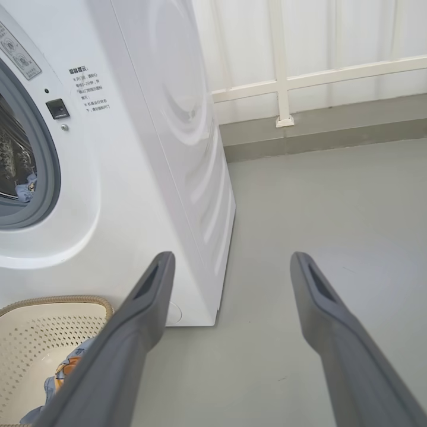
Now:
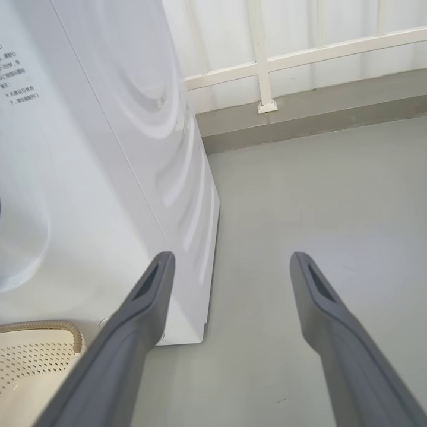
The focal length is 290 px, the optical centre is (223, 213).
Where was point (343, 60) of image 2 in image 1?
[359, 81]
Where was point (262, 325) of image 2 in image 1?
[269, 316]
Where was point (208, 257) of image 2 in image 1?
[223, 253]
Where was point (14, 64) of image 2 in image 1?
[95, 82]
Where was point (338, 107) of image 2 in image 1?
[352, 124]
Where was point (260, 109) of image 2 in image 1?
[278, 123]
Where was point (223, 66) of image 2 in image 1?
[245, 82]
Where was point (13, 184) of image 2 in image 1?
[74, 175]
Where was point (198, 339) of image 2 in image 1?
[211, 323]
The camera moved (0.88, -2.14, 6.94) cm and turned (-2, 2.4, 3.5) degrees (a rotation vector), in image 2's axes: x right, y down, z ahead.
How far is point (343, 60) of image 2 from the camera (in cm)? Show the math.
Match in image 1: (359, 81)
Lens distortion: small
With the camera's turn undone = (359, 81) rotated by (2, -2.4, -3.5) degrees = (338, 63)
Parallax in x = 338 − 343 = -5 px, too small to triangulate
Estimated depth ≈ 106.6 cm
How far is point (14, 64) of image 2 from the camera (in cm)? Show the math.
Match in image 1: (95, 82)
Lens distortion: too large to triangulate
Estimated depth ≈ 22.4 cm
